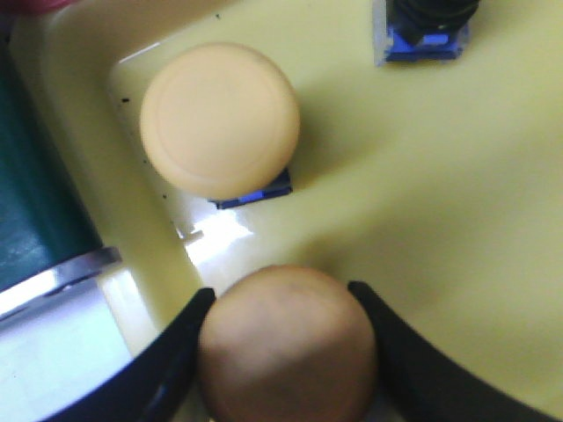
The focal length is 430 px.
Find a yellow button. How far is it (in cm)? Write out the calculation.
Location: (220, 112)
Edges: (144, 148), (294, 93)
Size in pixels = sqrt((294 - 144)^2 + (148 - 93)^2) = 160 px
Physical size: about 3.8 cm
Depth = focal length * physical size / size in pixels = 430 * 3.8 / 160 = 10.2 cm
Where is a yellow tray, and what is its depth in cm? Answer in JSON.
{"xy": [427, 198], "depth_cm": 17.5}
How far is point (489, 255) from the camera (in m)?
0.173
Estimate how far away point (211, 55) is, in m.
0.103
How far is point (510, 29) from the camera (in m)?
0.178
